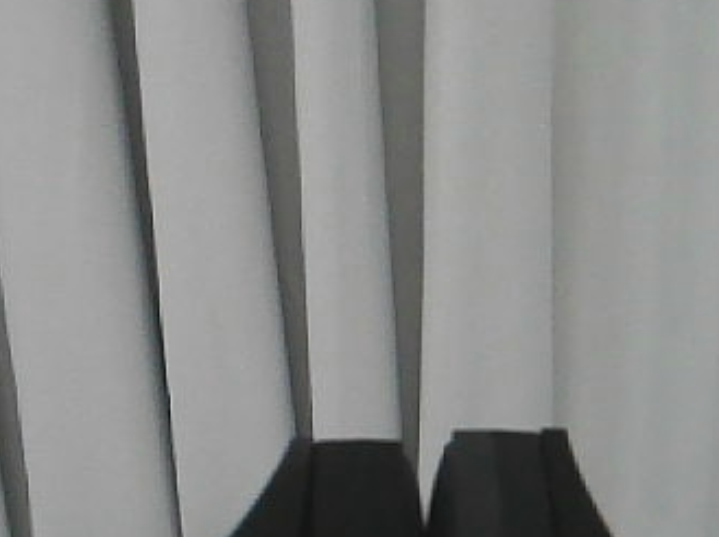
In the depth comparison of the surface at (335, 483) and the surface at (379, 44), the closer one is the surface at (335, 483).
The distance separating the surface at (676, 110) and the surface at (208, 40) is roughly 27.2cm.
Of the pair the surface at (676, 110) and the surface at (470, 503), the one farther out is the surface at (676, 110).
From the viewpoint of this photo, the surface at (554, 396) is 67.6cm away.
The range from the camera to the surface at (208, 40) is 60.4cm.
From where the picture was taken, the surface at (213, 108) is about 61.3cm away.
